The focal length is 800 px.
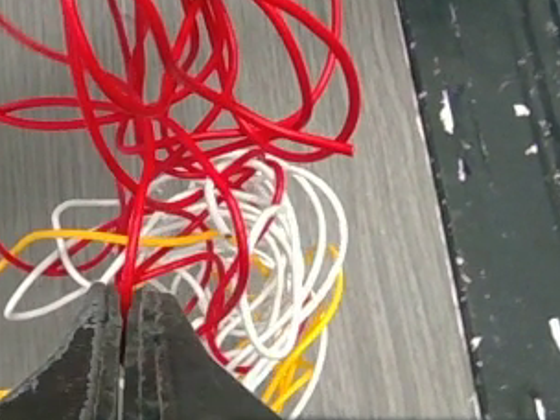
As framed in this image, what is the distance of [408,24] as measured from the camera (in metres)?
0.344

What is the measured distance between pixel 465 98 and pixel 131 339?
0.246 metres

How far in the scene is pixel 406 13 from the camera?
1.133 feet

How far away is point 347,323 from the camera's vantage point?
0.306m

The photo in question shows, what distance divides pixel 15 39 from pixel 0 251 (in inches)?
3.82

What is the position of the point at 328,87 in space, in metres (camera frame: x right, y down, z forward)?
(0.018, -0.050, 0.333)

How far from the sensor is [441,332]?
306 millimetres

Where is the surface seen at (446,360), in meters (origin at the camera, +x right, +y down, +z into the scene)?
(0.059, 0.055, 0.303)

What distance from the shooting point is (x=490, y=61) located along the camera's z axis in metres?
0.339

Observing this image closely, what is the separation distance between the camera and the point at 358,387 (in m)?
0.299

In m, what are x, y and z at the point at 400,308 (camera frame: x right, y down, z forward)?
(0.043, 0.037, 0.308)

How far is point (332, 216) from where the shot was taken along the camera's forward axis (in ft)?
1.043

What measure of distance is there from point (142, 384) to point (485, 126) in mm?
258

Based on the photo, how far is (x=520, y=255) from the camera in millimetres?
316

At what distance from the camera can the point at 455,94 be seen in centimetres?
33.4

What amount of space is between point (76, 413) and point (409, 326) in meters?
0.233

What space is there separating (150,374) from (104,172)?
231mm
